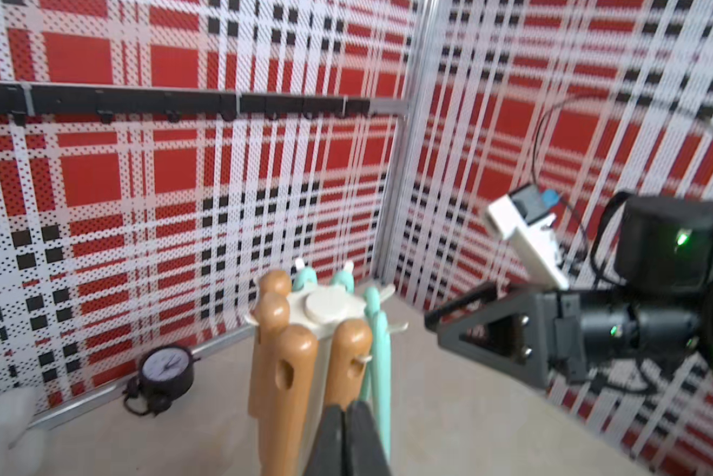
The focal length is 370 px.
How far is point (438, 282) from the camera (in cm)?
96.4
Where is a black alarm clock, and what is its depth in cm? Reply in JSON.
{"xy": [162, 379], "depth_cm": 59.8}
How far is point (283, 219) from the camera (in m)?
0.800
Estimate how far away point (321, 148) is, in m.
0.789
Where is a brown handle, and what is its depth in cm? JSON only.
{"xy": [296, 344], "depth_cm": 17.8}
